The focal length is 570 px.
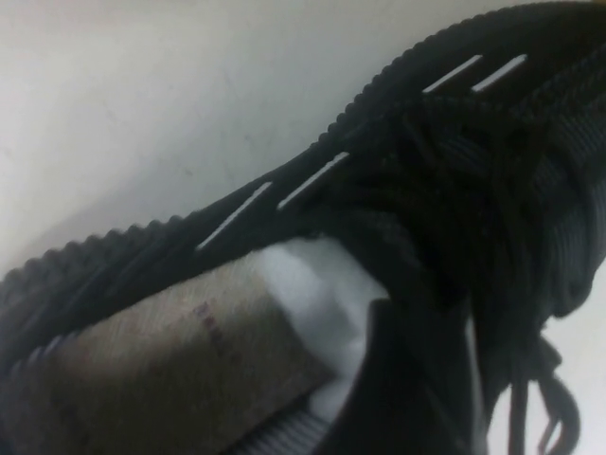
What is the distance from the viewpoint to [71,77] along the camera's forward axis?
6.95 inches

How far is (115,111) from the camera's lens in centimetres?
18.1

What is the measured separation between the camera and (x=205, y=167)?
191 millimetres

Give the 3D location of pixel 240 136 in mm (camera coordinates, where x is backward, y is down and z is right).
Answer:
(-192, -33, -19)

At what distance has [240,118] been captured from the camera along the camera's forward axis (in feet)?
0.629

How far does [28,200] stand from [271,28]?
0.312 ft

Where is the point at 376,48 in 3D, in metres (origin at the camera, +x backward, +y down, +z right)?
(-0.201, -0.065, 0.029)

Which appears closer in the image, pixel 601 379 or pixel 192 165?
pixel 192 165

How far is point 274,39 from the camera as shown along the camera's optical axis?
192 millimetres

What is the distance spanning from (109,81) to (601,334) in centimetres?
22.3

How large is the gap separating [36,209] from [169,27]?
0.070 meters

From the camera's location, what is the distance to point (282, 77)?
0.194 meters

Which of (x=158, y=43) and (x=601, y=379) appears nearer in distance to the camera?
(x=158, y=43)

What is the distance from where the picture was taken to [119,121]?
182mm

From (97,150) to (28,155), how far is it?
0.065 feet

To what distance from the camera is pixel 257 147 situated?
0.194m

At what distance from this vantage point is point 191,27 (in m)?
0.184

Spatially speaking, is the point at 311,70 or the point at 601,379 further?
the point at 601,379

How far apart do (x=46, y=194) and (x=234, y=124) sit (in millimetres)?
63

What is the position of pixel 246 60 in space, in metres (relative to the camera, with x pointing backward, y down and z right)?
(-0.190, -0.058, -0.016)
